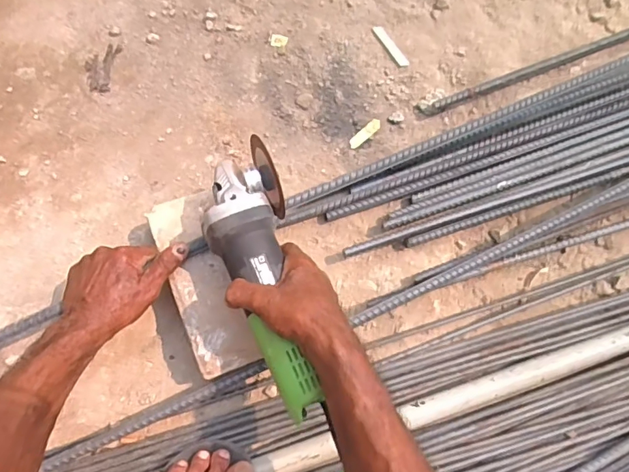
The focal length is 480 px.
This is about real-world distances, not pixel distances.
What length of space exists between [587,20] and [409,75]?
0.937 ft

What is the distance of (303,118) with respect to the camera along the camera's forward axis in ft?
2.286

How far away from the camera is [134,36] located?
705 mm

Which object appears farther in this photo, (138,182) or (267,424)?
(138,182)

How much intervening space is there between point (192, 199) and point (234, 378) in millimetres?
216

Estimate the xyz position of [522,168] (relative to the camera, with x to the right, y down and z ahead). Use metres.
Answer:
(0.293, -0.095, 0.681)

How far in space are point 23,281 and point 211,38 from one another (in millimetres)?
419

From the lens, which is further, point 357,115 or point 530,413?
point 357,115

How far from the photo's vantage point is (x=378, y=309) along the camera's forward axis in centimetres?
58.5

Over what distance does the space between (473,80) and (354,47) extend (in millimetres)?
180

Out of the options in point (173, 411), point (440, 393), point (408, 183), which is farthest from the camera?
point (408, 183)

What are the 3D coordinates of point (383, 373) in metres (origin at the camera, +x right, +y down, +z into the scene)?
(0.088, 0.175, 0.614)

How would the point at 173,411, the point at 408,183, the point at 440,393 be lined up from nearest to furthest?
the point at 173,411
the point at 440,393
the point at 408,183

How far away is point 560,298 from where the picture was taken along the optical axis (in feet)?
2.275

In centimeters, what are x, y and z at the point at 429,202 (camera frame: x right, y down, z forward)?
(16.0, -4.7, 67.1)

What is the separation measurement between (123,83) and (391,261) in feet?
1.498

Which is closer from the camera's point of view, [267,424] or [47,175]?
[267,424]

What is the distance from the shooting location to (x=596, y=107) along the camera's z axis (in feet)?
2.293

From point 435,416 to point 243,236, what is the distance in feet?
1.077

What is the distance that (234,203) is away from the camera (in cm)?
48.2

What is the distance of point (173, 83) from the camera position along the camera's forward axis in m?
0.687

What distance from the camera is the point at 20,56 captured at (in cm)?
69.0

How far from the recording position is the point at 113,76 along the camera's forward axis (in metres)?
0.692
